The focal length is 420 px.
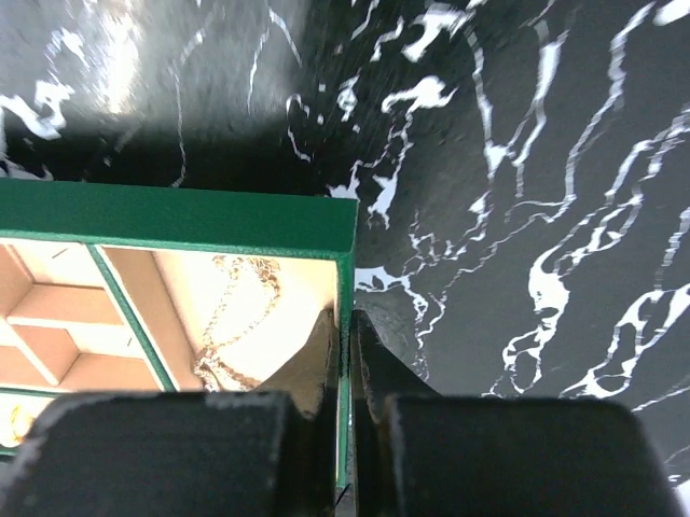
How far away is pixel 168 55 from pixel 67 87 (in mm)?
38

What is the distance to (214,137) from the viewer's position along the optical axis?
0.149 meters

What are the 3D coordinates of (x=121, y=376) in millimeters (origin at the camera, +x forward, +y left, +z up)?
(180, 98, -49)

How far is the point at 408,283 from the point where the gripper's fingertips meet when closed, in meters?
0.046

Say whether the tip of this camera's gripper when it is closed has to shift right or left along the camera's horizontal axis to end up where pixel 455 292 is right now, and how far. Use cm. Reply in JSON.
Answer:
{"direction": "right", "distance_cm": 4.9}

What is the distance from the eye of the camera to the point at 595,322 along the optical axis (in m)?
0.196

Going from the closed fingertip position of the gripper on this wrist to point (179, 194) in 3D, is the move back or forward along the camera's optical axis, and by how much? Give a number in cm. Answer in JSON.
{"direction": "back", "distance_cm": 2.8}

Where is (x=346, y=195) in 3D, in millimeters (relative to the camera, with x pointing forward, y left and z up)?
(161, 1, 26)

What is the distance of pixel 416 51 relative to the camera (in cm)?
13.3

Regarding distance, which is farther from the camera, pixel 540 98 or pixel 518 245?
pixel 518 245

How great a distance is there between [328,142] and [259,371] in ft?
0.314

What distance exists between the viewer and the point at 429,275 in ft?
0.596

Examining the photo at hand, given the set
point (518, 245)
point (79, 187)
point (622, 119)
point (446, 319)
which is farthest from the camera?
point (446, 319)

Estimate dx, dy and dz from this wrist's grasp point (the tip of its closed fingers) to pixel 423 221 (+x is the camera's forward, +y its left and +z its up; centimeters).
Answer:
(1.8, -3.1, 3.6)

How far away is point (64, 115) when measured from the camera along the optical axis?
14.5cm

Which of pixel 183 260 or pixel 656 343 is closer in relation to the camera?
pixel 183 260

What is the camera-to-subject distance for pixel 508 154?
0.152m

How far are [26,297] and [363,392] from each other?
153 mm

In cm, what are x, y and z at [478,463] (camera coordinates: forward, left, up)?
(3.0, -0.9, -1.5)

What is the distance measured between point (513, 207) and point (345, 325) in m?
0.087

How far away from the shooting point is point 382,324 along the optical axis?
0.648 feet

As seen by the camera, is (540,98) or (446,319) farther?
(446,319)

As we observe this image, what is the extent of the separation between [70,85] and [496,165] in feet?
0.491

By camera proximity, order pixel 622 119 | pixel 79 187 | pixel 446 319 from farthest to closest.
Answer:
1. pixel 446 319
2. pixel 622 119
3. pixel 79 187

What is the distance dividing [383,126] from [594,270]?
112mm

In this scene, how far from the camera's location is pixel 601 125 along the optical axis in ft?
0.478

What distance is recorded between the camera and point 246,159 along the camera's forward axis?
0.504 feet
